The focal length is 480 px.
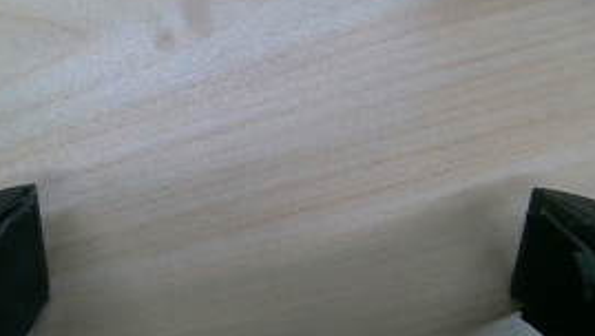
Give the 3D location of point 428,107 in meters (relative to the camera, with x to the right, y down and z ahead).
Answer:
(0.028, -0.013, 0.109)

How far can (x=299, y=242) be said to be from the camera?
0.10 m

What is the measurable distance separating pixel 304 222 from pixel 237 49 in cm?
4.0

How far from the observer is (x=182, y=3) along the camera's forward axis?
0.10 meters

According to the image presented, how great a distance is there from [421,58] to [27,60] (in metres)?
0.09

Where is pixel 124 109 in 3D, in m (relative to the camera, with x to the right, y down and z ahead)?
(-0.037, -0.013, 0.100)

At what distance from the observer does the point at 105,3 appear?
0.337 ft

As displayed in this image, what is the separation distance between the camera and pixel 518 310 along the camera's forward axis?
0.10 metres

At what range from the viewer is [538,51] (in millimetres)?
113

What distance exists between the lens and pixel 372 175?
0.10 meters

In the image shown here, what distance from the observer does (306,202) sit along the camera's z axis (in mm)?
102

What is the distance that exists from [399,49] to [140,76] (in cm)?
5.7

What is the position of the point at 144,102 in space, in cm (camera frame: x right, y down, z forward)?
(-3.3, -1.4, 10.1)

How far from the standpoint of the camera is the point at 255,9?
0.350ft

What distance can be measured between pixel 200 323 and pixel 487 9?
93 mm

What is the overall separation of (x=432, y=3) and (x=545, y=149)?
4.0 centimetres

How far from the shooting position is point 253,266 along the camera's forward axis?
0.325 feet

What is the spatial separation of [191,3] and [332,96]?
3.7cm
